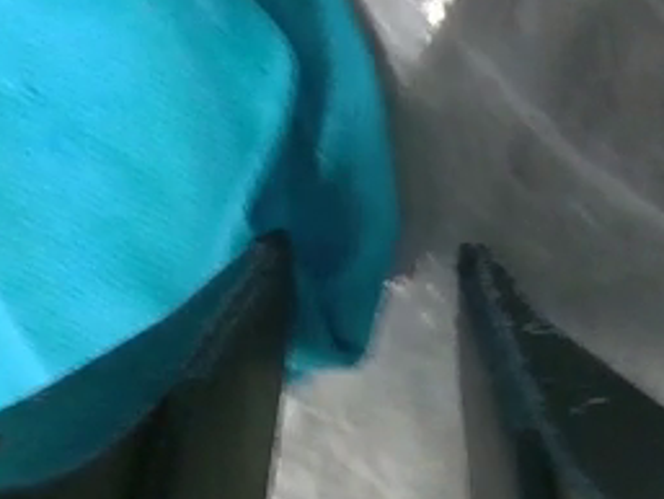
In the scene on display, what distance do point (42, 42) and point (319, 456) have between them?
0.083 metres

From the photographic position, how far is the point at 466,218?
0.150m

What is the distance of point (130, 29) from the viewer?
147 mm

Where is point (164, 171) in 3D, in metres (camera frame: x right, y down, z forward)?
(-0.025, -0.012, 0.156)

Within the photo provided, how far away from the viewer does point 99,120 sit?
0.513 feet

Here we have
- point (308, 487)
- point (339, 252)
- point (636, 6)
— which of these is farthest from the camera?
point (308, 487)

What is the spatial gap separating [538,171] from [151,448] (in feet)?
0.258

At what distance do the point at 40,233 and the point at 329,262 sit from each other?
48 mm

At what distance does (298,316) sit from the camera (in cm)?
16.0

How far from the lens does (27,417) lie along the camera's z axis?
0.087 meters

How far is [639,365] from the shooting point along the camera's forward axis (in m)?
0.151

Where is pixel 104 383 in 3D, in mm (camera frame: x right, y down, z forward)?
(-20, 12, 94)

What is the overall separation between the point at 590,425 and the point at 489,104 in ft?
0.220

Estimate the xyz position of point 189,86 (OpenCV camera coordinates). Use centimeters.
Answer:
(-2.1, -2.4, 14.9)

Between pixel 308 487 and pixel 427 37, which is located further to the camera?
pixel 308 487

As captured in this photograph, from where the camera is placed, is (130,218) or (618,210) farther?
(130,218)

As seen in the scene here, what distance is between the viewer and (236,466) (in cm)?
11.8

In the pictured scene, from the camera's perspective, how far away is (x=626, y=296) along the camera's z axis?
0.146 meters

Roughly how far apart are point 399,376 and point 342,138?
1.67 inches

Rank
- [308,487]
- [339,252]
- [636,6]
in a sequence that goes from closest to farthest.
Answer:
[636,6] < [339,252] < [308,487]

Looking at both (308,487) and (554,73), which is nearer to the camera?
(554,73)

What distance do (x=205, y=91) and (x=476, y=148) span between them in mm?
40

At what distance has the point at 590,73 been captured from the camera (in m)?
0.133
